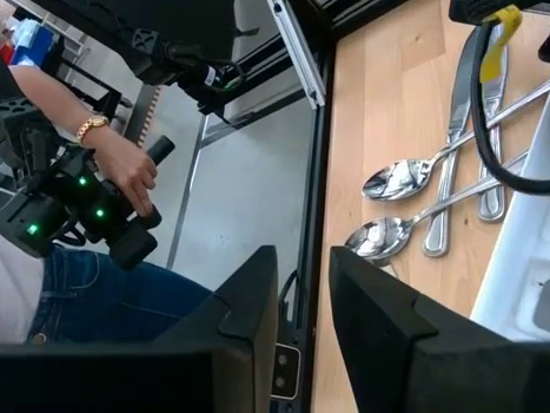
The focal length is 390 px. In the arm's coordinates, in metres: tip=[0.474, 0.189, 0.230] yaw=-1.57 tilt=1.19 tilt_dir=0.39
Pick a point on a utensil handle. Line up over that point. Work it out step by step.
Utensil handle: pixel (439, 205)
Going straight down, the gripper lands at: (535, 394)
Gap right in the picture ≈ -0.013 m
Gap up in the picture ≈ 0.145 m
Picture right, in the arm's axes = (cos(yaw), sin(yaw)) = (cos(-1.57), sin(-1.57)) = (0.001, -1.000)
Picture up, in the arm's axes = (-sin(yaw), cos(yaw)) = (1.000, 0.001)
Move = gap right × picture right + gap up × picture up = -0.013 × (0.001, -1.000) + 0.145 × (1.000, 0.001) = (0.145, 0.013) m
Goal = tip + move = (0.474, 0.189) + (0.145, 0.013) = (0.619, 0.202) m
Distance to move = √(0.145² + 0.013²) = 0.146 m
Lined up before moving (within 0.02 m)? 0.146 ≥ 0.02, so no
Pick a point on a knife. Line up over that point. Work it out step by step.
Knife: pixel (435, 247)
Going straight down, the gripper lands at: (535, 394)
Gap right in the picture ≈ -0.029 m
Gap up in the picture ≈ 0.113 m
Picture right, in the arm's axes = (cos(yaw), sin(yaw)) = (cos(-1.57), sin(-1.57)) = (0.001, -1.000)
Picture up, in the arm's axes = (-sin(yaw), cos(yaw)) = (1.000, 0.001)
Move = gap right × picture right + gap up × picture up = -0.029 × (0.001, -1.000) + 0.113 × (1.000, 0.001) = (0.113, 0.029) m
Goal = tip + move = (0.474, 0.189) + (0.113, 0.029) = (0.587, 0.218) m
Distance to move = √(0.113² + 0.029²) = 0.117 m
Lined up before moving (within 0.02 m)? 0.117 ≥ 0.02, so no
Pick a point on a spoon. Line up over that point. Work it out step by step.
Spoon: pixel (401, 181)
Going straight down, the gripper lands at: (535, 394)
Gap right in the picture ≈ -0.034 m
Gap up in the picture ≈ 0.175 m
Picture right, in the arm's axes = (cos(yaw), sin(yaw)) = (cos(-1.57), sin(-1.57)) = (0.001, -1.000)
Picture up, in the arm's axes = (-sin(yaw), cos(yaw)) = (1.000, 0.001)
Move = gap right × picture right + gap up × picture up = -0.034 × (0.001, -1.000) + 0.175 × (1.000, 0.001) = (0.175, 0.034) m
Goal = tip + move = (0.474, 0.189) + (0.175, 0.034) = (0.649, 0.223) m
Distance to move = √(0.175² + 0.034²) = 0.178 m
Lined up before moving (within 0.02 m)? 0.178 ≥ 0.02, so no
